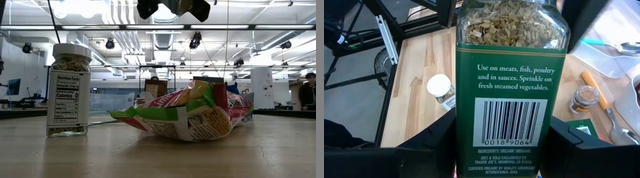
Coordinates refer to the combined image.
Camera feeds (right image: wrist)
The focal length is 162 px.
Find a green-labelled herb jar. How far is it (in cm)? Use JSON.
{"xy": [510, 84], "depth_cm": 6.2}
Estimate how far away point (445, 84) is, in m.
0.305
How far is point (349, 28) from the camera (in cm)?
238.3
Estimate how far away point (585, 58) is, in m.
0.387
